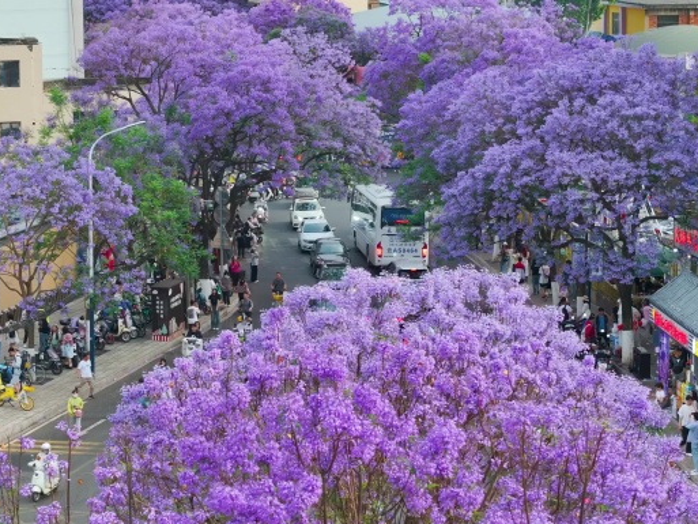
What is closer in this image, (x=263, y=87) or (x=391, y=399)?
(x=391, y=399)

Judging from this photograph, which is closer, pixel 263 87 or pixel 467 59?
pixel 263 87

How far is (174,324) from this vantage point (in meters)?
56.2

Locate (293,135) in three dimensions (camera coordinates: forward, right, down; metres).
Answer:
(61.58, -1.84, -4.16)

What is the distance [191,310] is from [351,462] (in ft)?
105

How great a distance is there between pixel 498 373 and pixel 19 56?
1872 inches

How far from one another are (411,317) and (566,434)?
6.27 metres

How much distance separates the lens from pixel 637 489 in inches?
940

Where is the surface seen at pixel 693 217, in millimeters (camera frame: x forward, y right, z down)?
(51022, 9360, -1221)

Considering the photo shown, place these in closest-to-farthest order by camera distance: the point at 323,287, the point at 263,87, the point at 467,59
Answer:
the point at 323,287 < the point at 263,87 < the point at 467,59

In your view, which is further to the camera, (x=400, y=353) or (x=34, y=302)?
(x=34, y=302)

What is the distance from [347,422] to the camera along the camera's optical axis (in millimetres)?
24158

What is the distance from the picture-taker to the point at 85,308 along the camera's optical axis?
5716cm

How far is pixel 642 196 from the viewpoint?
4969 centimetres

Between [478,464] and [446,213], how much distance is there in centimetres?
2783

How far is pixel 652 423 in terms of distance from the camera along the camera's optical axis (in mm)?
27759

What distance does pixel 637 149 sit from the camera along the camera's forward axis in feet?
162

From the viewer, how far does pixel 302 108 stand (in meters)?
62.2

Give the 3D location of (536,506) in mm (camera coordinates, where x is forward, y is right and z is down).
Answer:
(24297, 2434, 3175)

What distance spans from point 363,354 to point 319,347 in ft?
2.88

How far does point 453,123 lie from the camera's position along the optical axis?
59.7 metres

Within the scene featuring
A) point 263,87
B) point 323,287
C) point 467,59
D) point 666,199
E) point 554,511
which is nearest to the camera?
point 554,511

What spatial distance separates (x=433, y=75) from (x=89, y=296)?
26827 mm
